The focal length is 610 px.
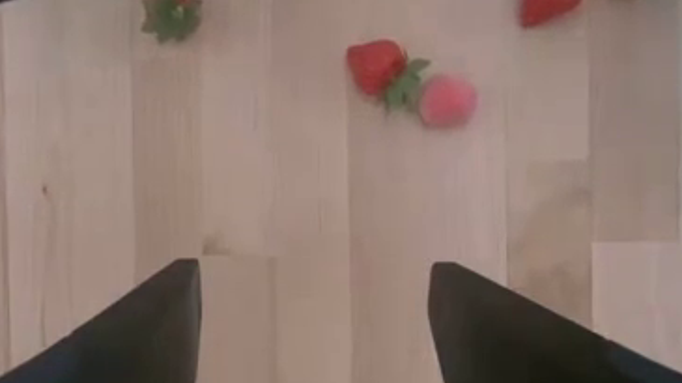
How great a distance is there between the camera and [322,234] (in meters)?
0.383

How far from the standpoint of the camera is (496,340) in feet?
0.284

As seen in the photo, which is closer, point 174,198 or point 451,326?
point 451,326

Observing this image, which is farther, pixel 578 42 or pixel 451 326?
pixel 578 42

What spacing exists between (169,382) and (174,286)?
14mm

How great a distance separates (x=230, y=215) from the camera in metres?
0.385

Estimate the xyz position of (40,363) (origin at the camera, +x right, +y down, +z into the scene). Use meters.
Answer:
(-0.034, 0.019, 0.063)

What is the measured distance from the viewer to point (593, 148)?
1.243 ft

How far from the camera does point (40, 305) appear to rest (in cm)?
38.9

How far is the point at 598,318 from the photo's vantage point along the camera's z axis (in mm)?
377

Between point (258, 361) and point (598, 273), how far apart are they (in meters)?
0.211

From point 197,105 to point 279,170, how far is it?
6.9cm

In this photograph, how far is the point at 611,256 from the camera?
0.378m

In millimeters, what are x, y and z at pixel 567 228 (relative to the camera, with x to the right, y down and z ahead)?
(131, 22, 379)

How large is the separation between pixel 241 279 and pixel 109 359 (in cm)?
32.3

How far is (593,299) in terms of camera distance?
0.378 metres

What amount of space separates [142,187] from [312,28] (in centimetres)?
15.0

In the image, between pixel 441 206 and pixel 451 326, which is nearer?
pixel 451 326

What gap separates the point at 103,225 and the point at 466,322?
34.2 centimetres

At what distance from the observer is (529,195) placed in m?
0.380

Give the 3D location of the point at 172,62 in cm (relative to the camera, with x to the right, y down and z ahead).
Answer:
(-11.0, -8.4, 38.8)
